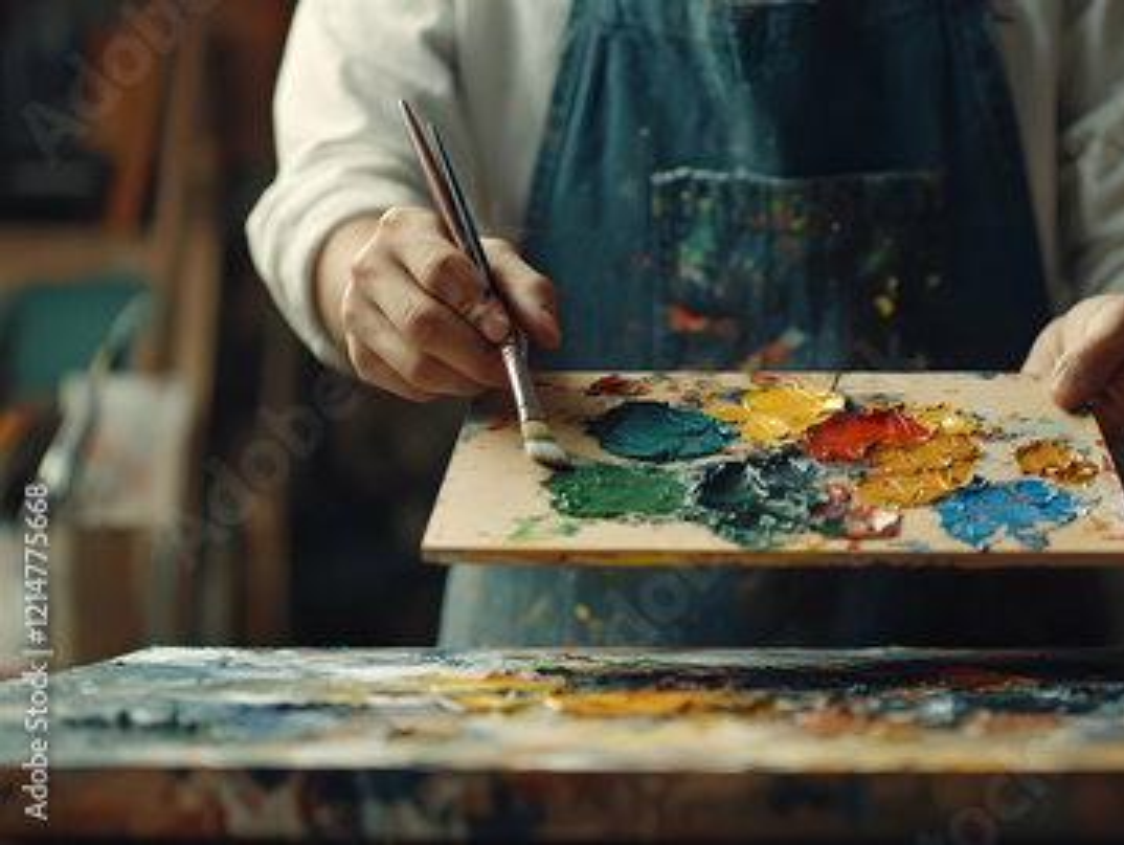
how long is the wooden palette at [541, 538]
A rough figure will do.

The longest visible dimension of the wooden palette at [541, 538] is 31 cm.

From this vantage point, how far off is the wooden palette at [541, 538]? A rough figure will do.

The z-distance from the camera to the wooden palette at [541, 538] is 95 cm.

